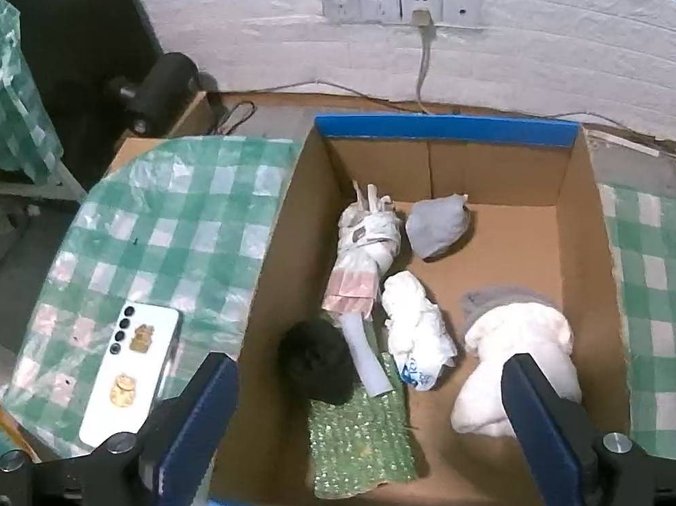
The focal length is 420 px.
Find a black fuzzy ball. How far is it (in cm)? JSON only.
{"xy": [315, 363], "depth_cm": 28.7}
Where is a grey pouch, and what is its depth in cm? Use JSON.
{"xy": [436, 226], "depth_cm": 34.6}
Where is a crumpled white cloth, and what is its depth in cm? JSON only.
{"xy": [414, 325], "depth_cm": 29.2}
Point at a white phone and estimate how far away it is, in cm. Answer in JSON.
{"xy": [130, 373], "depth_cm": 34.1}
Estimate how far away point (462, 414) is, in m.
0.266
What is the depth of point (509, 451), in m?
0.278
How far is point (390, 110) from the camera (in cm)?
100.9
